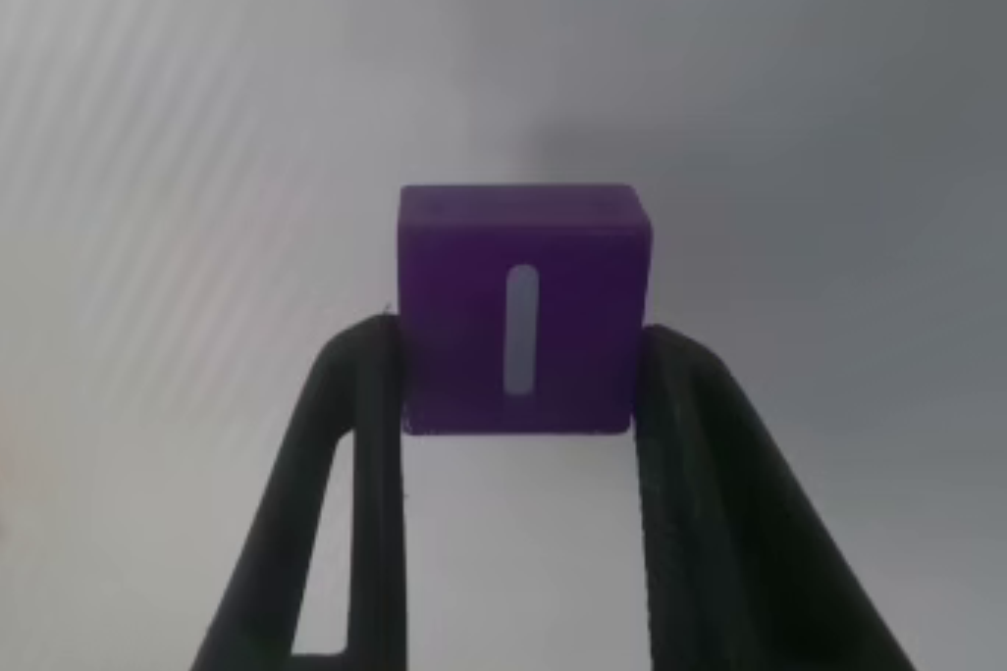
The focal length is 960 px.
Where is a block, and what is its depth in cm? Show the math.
Position in the image: (522, 257)
Edge pixels: (401, 310), (643, 310)
Apparent size = 643 - 401 = 242 px
True size ≈ 3.0 cm
Depth = focal length × true size / apparent size = 960 × 3.0 / 242 = 11.9 cm
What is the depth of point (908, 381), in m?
0.186
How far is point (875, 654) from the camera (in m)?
0.079
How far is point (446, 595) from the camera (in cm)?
21.3
